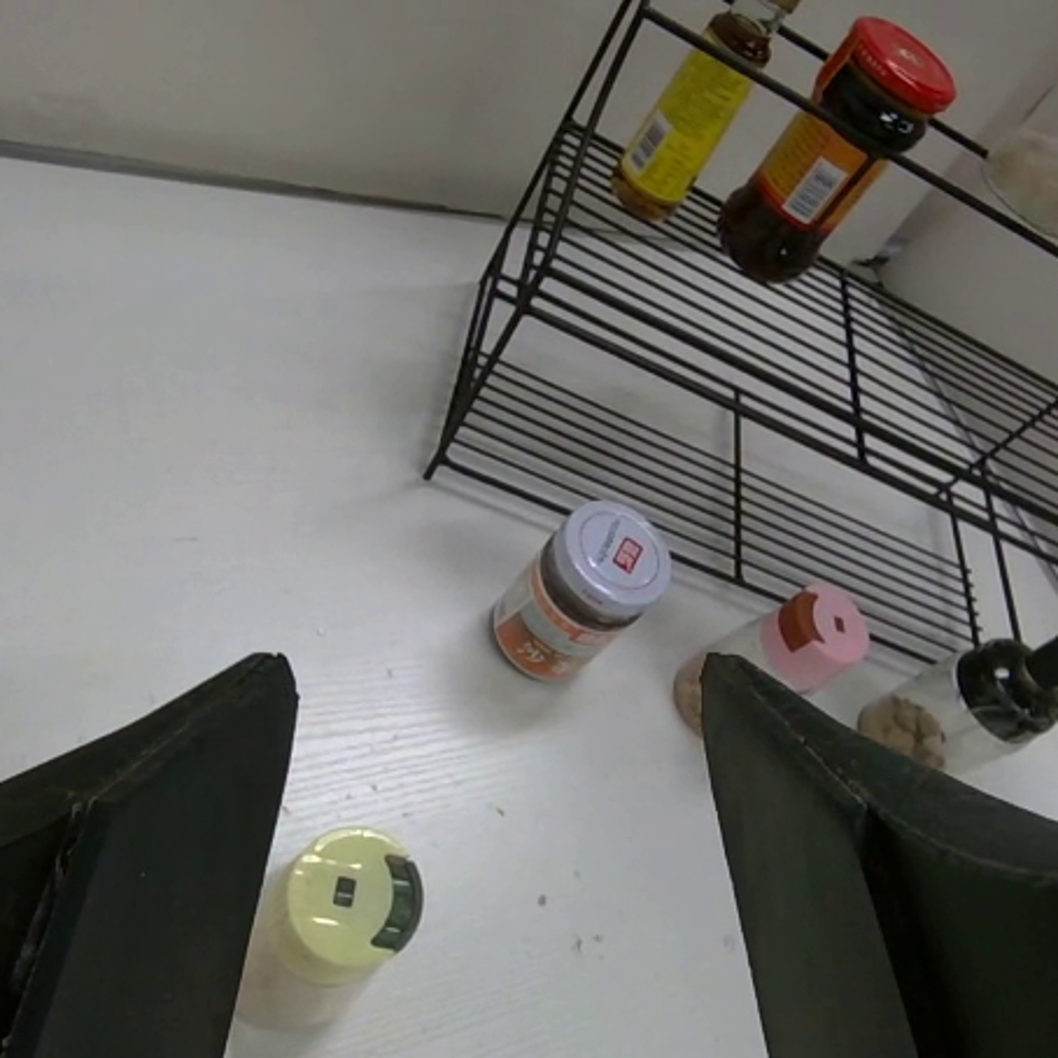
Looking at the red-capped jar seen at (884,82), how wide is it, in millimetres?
roughly 55 millimetres
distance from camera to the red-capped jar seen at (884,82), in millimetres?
roughly 456 millimetres
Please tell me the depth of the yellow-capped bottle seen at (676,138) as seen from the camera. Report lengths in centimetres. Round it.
roughly 49 centimetres
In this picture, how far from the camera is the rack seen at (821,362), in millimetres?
roughly 809 millimetres
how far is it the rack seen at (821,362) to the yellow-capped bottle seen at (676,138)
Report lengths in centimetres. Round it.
roughly 37 centimetres
